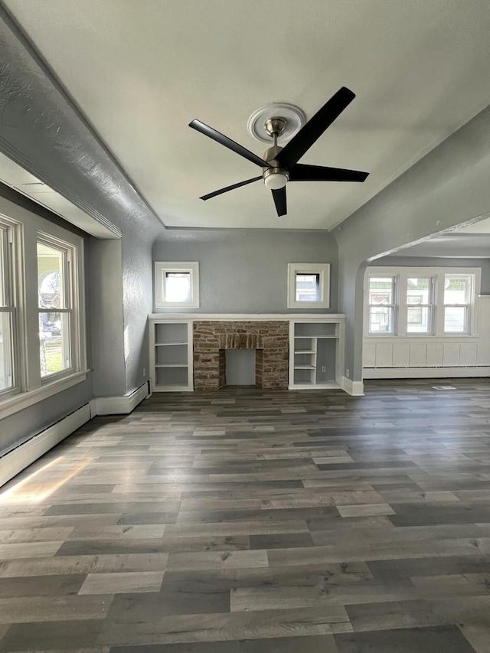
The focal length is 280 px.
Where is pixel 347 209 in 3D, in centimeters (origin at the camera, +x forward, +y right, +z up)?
(410, 147, 169)

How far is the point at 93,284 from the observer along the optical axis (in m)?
3.83

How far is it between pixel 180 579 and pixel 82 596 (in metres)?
0.48

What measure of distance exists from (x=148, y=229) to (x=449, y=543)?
4.95 m

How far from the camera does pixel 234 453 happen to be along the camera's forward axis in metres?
2.88

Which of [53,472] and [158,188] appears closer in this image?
[53,472]

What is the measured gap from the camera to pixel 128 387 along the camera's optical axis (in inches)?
161

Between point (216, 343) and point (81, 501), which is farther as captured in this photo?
point (216, 343)

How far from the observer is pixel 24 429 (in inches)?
104

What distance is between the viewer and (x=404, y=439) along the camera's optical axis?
3.18m

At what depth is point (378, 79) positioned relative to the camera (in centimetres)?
176

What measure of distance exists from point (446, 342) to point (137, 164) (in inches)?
263

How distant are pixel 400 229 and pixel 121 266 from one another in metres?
3.60

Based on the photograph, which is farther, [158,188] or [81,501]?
[158,188]

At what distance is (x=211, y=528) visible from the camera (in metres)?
1.87

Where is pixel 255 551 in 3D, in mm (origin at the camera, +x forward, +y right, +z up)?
(1685, 61, -1331)

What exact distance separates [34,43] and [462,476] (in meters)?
4.23

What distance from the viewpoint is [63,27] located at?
4.75 ft

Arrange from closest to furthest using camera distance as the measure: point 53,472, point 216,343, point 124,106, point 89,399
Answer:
point 124,106 < point 53,472 < point 89,399 < point 216,343

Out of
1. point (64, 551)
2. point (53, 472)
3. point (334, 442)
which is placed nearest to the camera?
point (64, 551)

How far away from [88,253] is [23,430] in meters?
2.24

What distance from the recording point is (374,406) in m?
4.34

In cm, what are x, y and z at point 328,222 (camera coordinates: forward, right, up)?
(475, 138, 174)
